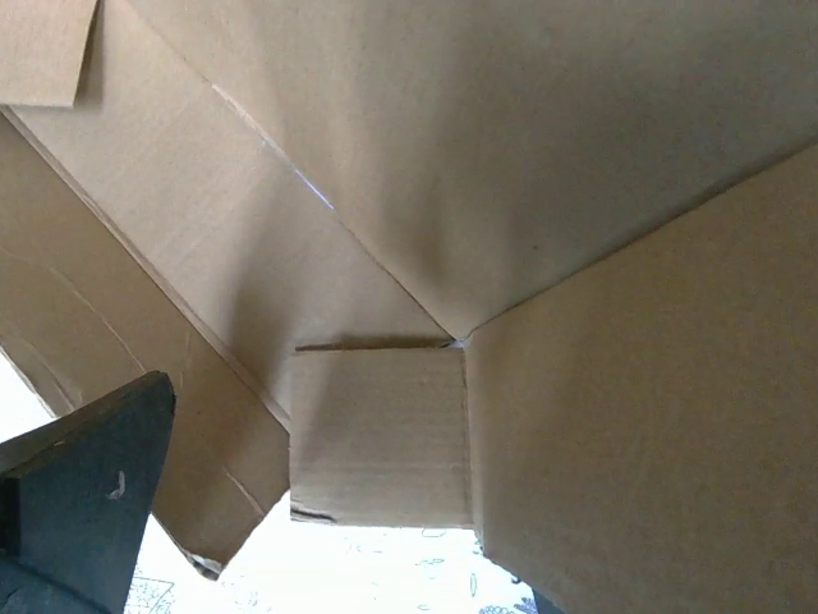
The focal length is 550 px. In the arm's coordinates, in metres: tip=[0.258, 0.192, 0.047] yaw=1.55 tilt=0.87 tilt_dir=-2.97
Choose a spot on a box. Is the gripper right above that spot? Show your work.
Box: at (242, 195)
Spot straight below the gripper: (336, 376)
Error right in the picture ≈ -0.032 m
Error up in the picture ≈ 0.054 m
Picture right, in the arm's axes = (cos(yaw), sin(yaw)) = (cos(1.55), sin(1.55)) = (0.021, 1.000)
Picture up, in the arm's axes = (-sin(yaw), cos(yaw)) = (-1.000, 0.021)
Move = error right * picture right + error up * picture up = -0.032 * (0.021, 1.000) + 0.054 * (-1.000, 0.021) = (-0.055, -0.031) m
New position = tip + move = (0.258, 0.192) + (-0.055, -0.031) = (0.203, 0.161) m
Distance to move = sqrt((-0.055)^2 + (-0.031)^2) = 0.063 m
Lined up (within 0.02 m)? 0.063 >= 0.02, so no
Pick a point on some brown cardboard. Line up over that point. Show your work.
Brown cardboard: at (377, 427)
Spot straight below the gripper: (336, 376)
Error right in the picture ≈ 0.012 m
Error up in the picture ≈ -0.014 m
Picture right, in the arm's axes = (cos(yaw), sin(yaw)) = (cos(1.55), sin(1.55)) = (0.021, 1.000)
Picture up, in the arm's axes = (-sin(yaw), cos(yaw)) = (-1.000, 0.021)
Move = error right * picture right + error up * picture up = 0.012 * (0.021, 1.000) + (-0.014) * (-1.000, 0.021) = (0.014, 0.012) m
New position = tip + move = (0.258, 0.192) + (0.014, 0.012) = (0.272, 0.204) m
Distance to move = sqrt(0.014^2 + 0.012^2) = 0.018 m
Lined up already (within 0.02 m)? 0.018 < 0.02, so yes
